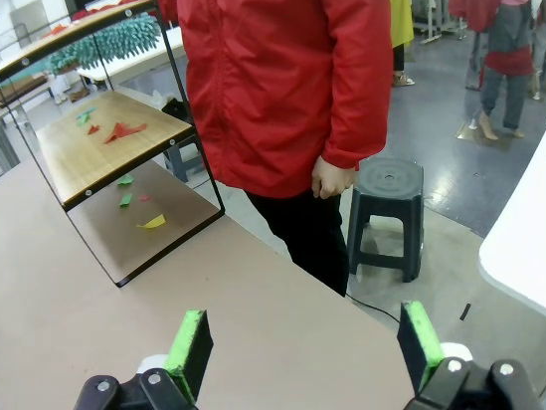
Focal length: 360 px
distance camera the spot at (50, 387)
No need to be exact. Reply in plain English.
The camera sees the spot at (50, 387) at a depth of 37 cm.
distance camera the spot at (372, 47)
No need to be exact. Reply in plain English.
The camera sees the spot at (372, 47) at a depth of 49 cm.
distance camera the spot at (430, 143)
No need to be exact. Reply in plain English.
The camera sees the spot at (430, 143) at a depth of 218 cm.
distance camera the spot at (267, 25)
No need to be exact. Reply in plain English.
The camera sees the spot at (267, 25) at a depth of 52 cm.
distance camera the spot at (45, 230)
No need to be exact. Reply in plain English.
The camera sees the spot at (45, 230) at a depth of 64 cm.
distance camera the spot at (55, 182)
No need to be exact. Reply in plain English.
The camera sees the spot at (55, 182) at a depth of 44 cm.
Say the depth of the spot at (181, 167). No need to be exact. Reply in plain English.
The spot at (181, 167) is at a depth of 228 cm.
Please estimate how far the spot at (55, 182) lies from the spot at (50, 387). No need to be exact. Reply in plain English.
The spot at (50, 387) lies at a distance from the spot at (55, 182) of about 28 cm.
